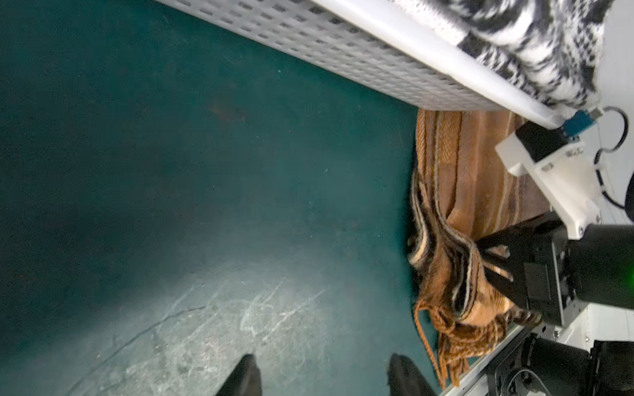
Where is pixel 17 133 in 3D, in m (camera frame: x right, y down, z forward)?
(-0.122, -0.025, 0.128)

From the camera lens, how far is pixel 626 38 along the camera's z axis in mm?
461

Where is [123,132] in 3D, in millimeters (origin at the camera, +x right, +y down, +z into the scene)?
(-93, -29, 148)

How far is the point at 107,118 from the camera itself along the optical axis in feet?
0.474

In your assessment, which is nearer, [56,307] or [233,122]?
[56,307]

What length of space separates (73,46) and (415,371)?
18.5cm

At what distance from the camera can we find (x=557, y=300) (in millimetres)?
201

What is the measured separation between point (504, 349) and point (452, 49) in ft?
1.149

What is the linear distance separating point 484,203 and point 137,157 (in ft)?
0.933

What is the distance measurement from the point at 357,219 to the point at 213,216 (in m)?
0.107

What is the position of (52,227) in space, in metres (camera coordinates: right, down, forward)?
(-0.113, 0.012, 0.131)

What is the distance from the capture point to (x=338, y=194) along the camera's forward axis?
219mm

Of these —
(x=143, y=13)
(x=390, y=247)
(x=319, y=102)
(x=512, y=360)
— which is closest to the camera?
(x=143, y=13)

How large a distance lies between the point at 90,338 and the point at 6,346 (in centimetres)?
2.7

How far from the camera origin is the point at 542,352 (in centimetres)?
34.2

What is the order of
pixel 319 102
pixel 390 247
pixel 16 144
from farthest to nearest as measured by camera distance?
pixel 390 247 → pixel 319 102 → pixel 16 144

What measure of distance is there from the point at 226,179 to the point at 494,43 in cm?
15.1

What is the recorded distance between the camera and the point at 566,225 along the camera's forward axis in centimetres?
20.9

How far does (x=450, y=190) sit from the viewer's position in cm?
27.6

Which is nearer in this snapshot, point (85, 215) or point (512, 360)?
point (85, 215)

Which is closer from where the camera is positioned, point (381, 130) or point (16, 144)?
point (16, 144)

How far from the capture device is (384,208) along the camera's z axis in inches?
9.62

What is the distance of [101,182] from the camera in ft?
0.465
